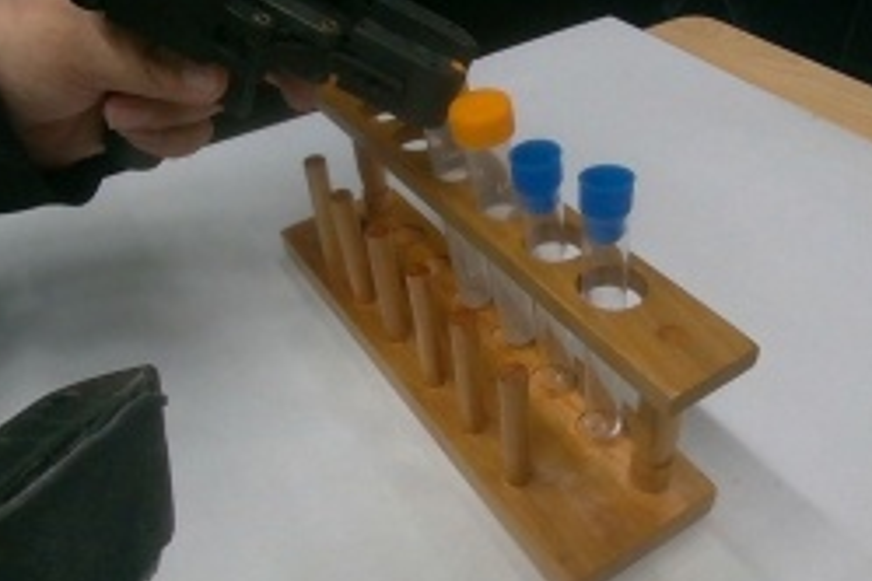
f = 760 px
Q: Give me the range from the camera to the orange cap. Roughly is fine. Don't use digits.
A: twenty-four centimetres
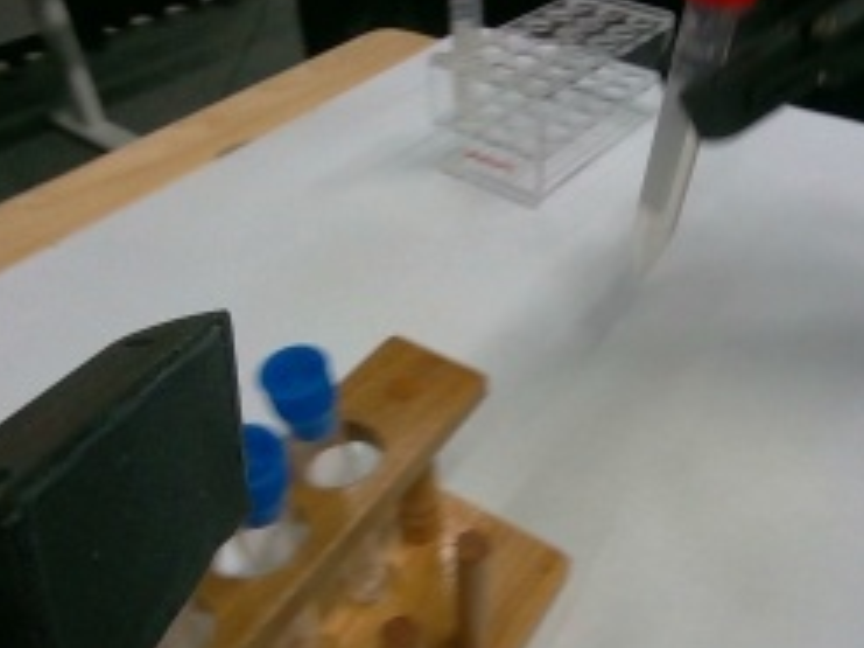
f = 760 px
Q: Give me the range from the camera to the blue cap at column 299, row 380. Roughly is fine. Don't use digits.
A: seventeen centimetres
